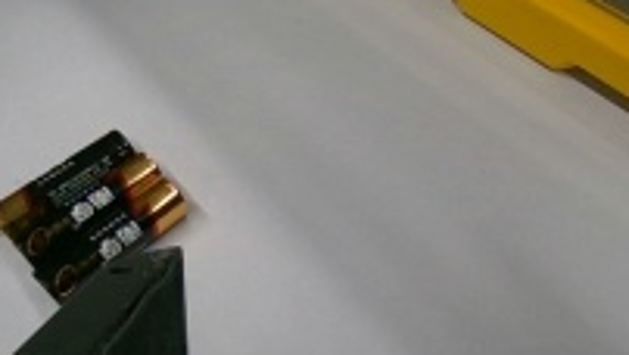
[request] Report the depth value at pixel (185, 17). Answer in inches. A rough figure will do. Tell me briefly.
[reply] Measured from the camera, pixel (185, 17) is 11 in away.
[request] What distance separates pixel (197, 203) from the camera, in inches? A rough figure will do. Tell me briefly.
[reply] In camera coordinates, pixel (197, 203) has a depth of 9 in.
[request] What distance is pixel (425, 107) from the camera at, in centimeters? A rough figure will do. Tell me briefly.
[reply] From the viewpoint of this photo, pixel (425, 107) is 24 cm away.
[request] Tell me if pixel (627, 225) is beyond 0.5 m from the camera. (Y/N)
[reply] N
